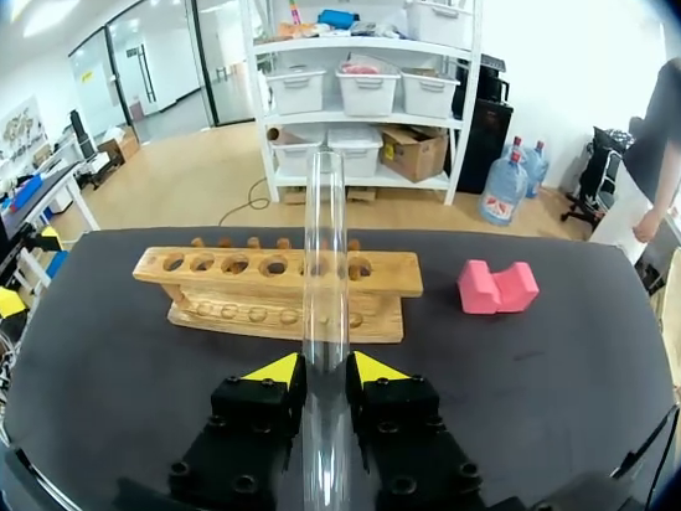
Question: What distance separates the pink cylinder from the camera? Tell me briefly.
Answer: There isn't a pink cylinder in this view.

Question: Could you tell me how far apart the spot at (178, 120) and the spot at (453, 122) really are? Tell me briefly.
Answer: approx 396.8 centimetres

